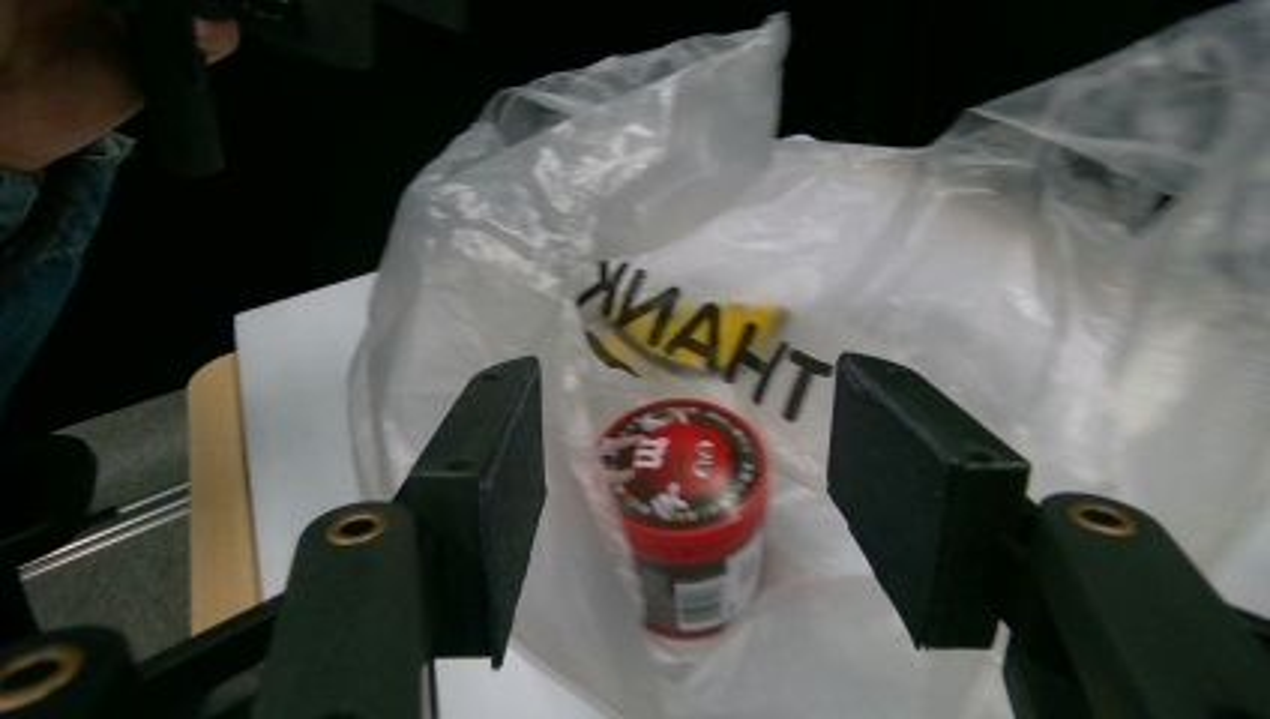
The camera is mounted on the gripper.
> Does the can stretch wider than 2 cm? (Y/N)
Y
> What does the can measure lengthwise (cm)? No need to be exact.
~9 cm
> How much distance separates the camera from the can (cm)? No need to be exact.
~23 cm
